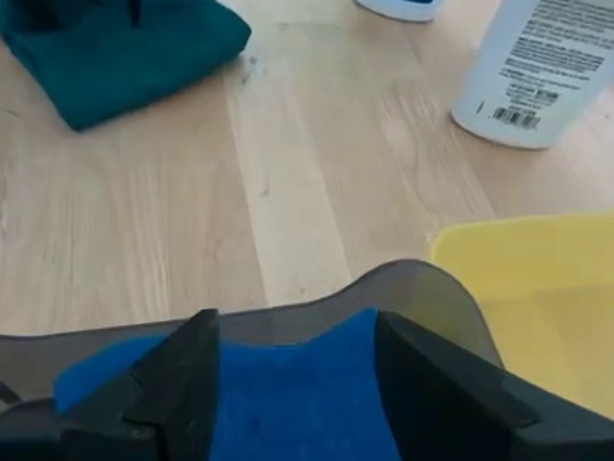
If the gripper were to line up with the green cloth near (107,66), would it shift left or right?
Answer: left
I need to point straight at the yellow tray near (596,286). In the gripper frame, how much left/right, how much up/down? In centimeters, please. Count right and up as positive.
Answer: (17, -5)
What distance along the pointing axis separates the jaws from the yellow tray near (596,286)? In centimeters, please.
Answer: 14
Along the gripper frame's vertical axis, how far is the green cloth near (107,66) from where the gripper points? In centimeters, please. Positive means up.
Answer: 6
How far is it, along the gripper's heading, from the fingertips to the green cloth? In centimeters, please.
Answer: 21
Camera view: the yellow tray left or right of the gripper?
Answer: right
